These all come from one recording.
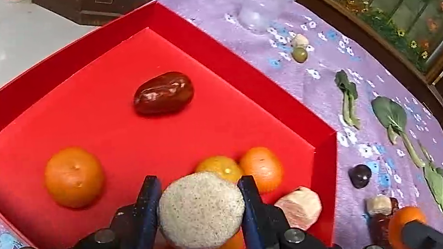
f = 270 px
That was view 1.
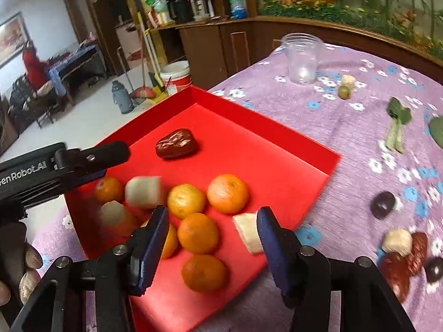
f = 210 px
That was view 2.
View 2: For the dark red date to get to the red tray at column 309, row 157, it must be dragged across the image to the right.
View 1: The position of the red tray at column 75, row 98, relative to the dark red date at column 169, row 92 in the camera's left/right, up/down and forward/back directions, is 0.069 meters left, 0.004 meters down and 0.011 meters back.
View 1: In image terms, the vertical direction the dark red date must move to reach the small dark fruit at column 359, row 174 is down.
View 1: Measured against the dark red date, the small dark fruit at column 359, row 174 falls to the right in the image.
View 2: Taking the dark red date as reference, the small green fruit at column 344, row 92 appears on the right side in the photo.
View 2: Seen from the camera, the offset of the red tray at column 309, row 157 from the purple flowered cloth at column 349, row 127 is 0.090 meters left, 0.043 meters down and 0.037 meters back.
